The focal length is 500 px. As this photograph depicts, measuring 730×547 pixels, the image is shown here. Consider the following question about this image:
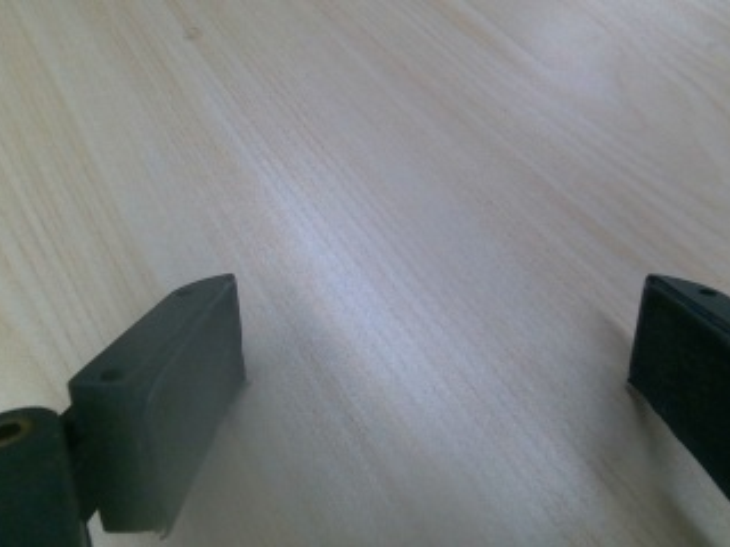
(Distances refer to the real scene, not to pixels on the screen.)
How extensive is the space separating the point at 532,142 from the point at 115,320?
11.0cm

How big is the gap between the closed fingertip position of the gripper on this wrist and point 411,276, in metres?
0.009

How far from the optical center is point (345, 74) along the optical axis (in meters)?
0.146

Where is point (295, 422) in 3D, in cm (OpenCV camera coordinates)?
(-1.4, 2.9, 9.8)

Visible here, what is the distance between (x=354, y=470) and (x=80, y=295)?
7.3cm

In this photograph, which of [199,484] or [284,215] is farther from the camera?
[284,215]

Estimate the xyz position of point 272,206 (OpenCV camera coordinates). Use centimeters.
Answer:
(-2.3, -1.7, 12.4)

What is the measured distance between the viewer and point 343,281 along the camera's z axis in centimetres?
11.3

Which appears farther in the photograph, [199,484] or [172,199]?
[172,199]

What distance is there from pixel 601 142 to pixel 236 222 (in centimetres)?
9.7

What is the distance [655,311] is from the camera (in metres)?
0.078

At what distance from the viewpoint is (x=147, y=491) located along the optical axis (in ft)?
0.204

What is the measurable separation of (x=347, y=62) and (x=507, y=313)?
0.299ft

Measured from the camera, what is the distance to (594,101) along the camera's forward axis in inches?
5.34

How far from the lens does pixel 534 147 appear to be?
129 mm

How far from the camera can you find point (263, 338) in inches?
4.22

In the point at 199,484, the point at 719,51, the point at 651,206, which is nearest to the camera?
the point at 199,484

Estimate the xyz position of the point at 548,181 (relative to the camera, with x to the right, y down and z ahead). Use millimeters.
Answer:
(47, -23, 123)

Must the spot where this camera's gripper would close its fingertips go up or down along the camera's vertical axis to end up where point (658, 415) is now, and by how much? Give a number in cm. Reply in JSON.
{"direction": "down", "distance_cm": 2.0}

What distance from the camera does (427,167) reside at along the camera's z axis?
0.127 m

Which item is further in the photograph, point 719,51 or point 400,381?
point 719,51

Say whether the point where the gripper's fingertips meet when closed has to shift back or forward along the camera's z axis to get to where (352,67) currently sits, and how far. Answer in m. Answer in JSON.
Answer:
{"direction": "forward", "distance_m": 0.036}

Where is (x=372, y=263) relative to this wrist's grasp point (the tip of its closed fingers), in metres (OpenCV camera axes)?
(-0.013, -0.011, 0.003)

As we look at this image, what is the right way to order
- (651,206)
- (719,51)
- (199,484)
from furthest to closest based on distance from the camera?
(719,51) → (651,206) → (199,484)

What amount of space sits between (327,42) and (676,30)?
10.9 centimetres

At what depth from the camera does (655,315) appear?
0.079 metres

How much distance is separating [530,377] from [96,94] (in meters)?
0.142
